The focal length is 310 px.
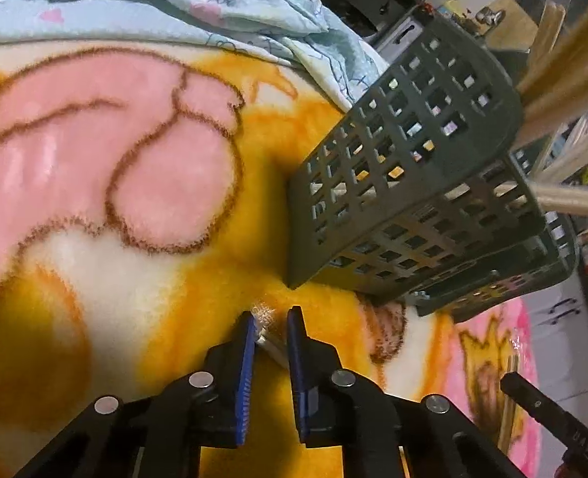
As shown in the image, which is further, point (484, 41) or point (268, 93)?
point (484, 41)

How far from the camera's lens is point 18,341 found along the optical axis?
0.063 metres

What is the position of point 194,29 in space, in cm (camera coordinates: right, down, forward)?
(-6.8, -15.4, 17.7)

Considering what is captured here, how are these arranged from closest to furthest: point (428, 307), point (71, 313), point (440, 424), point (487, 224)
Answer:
1. point (440, 424)
2. point (71, 313)
3. point (487, 224)
4. point (428, 307)

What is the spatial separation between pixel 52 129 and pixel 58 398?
0.360 ft

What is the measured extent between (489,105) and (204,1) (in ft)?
0.732

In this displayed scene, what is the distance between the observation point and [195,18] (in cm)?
17.9

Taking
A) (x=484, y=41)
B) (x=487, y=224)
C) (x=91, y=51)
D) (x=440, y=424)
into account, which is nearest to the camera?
(x=440, y=424)

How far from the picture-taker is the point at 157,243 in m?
0.108

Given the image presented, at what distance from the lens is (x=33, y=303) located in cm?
7.1

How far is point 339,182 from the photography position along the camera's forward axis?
0.130 metres

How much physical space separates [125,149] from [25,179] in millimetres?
47

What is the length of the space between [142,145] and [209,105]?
5.4cm

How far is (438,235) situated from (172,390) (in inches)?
4.14

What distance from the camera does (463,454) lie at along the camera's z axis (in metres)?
0.049

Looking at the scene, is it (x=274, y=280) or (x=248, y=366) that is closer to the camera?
(x=248, y=366)

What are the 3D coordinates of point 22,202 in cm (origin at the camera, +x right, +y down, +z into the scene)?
(-10.0, -1.5, 8.0)

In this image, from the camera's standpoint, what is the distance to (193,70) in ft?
0.545

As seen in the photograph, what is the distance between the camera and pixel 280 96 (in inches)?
8.09

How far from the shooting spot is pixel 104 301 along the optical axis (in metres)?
0.087

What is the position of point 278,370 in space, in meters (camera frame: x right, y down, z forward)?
(-0.006, 0.053, 0.115)

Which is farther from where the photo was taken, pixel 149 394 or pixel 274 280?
pixel 274 280

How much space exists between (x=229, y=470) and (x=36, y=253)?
0.104 m
